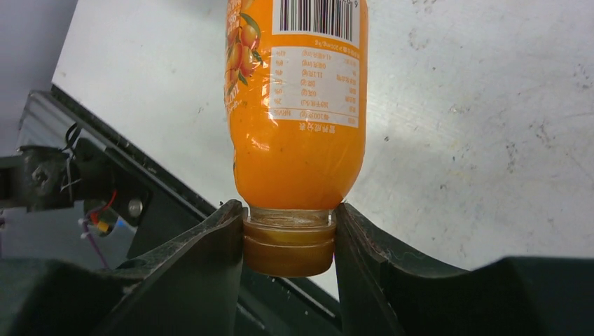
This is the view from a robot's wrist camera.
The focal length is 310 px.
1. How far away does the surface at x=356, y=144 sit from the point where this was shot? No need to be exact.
Around 115 millimetres.
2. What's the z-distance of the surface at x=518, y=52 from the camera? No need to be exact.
Around 292 millimetres.
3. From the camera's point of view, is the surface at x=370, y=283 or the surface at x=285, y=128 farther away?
The surface at x=285, y=128.
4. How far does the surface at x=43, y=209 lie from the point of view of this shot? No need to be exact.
Around 389 millimetres.
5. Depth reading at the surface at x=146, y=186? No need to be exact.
Around 478 millimetres.
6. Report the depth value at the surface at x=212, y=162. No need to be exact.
Around 435 millimetres.
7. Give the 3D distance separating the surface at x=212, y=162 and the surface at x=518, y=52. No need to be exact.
Around 379 millimetres.
